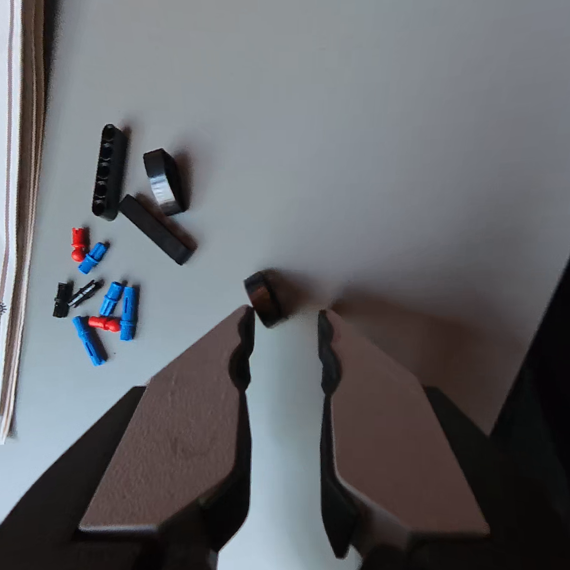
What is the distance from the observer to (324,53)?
0.171 metres

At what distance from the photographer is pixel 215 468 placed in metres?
0.069

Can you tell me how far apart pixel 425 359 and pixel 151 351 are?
117 millimetres

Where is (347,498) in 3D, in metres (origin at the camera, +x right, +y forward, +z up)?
(0.011, 0.063, -0.039)

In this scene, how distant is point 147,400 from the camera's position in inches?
3.42

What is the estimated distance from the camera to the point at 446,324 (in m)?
0.146

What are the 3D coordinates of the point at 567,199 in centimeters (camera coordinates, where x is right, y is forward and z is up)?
(10.2, 14.4, 2.9)

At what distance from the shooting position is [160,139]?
18.2 cm

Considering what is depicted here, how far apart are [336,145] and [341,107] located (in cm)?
1.5

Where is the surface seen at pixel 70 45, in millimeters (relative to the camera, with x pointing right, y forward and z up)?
(-98, 197, 106)

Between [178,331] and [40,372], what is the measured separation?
75mm

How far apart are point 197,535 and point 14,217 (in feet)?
0.596

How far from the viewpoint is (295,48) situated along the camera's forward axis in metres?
0.174

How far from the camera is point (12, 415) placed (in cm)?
18.1

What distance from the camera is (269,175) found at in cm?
16.9

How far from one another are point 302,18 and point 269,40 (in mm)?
15

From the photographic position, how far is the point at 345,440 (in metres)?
0.076
